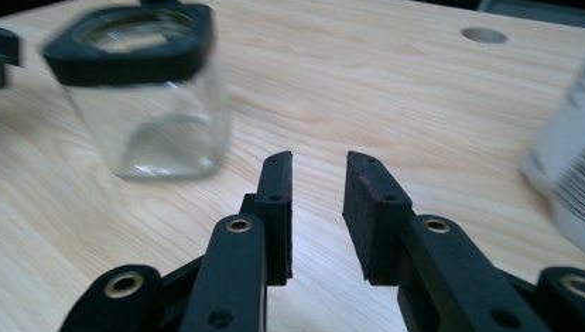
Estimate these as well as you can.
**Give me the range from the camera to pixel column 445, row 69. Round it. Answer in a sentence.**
In camera coordinates, pixel column 445, row 69 has a depth of 29 cm.

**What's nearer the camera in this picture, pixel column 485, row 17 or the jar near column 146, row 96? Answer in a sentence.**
Of pixel column 485, row 17 and the jar near column 146, row 96, the camera is closer to the jar near column 146, row 96.

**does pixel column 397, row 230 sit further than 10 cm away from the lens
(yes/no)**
no

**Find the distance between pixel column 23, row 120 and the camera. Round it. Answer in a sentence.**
The scene depth at pixel column 23, row 120 is 24 cm.

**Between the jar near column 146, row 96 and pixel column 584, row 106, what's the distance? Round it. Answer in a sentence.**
The jar near column 146, row 96 and pixel column 584, row 106 sit about 21 cm from each other.

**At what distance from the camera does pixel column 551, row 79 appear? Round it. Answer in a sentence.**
The camera is separated from pixel column 551, row 79 by 28 cm.

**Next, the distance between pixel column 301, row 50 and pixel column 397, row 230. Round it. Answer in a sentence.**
The direct distance between pixel column 301, row 50 and pixel column 397, row 230 works out to 29 cm.

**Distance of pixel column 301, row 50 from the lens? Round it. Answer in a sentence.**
The estimated depth of pixel column 301, row 50 from the camera is 33 cm.

